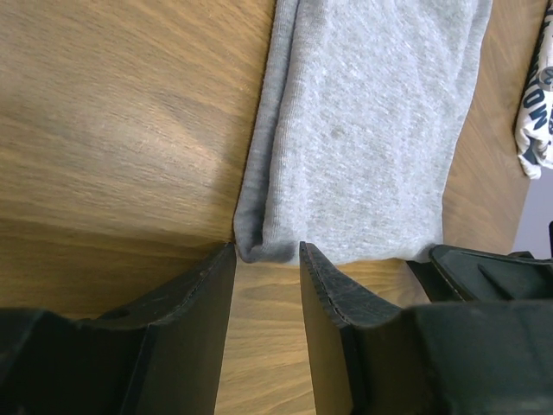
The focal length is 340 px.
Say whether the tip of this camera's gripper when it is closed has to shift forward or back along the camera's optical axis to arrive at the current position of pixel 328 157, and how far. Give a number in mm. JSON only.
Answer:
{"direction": "forward", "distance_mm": 30}

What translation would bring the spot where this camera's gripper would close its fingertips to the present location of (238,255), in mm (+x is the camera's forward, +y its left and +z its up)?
(6, 13, -4)

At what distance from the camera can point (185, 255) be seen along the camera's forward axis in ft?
0.450

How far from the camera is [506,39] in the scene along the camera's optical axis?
38.8 centimetres

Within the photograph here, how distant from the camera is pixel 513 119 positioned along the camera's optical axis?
0.480m

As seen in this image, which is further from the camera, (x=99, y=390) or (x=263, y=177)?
(x=263, y=177)

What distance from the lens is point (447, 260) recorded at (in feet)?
0.814

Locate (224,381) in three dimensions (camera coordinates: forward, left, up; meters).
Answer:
(0.166, 0.027, -0.084)

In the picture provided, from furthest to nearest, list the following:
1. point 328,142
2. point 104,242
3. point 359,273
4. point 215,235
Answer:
1. point 359,273
2. point 328,142
3. point 215,235
4. point 104,242

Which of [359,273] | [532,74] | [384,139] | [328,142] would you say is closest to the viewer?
[328,142]

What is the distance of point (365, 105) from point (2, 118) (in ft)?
0.538

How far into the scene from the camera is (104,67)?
10.4cm

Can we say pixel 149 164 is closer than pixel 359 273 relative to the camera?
Yes

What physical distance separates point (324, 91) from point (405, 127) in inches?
3.30

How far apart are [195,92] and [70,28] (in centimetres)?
4.3

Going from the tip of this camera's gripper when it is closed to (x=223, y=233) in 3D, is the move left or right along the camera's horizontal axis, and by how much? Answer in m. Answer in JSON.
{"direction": "left", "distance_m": 0.019}

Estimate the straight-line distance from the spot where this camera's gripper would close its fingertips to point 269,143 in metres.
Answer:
0.047

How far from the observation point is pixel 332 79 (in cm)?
17.0

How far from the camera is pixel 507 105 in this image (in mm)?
440

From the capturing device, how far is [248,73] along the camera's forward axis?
0.143 meters

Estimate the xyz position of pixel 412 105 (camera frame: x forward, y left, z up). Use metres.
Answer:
(0.225, -0.090, 0.071)

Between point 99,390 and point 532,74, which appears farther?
point 532,74

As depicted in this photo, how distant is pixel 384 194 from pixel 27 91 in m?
0.185

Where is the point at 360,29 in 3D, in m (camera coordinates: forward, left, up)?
(0.178, -0.043, 0.097)

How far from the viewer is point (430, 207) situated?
0.877ft

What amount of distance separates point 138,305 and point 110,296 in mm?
48

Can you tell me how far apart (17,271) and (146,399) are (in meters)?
0.067
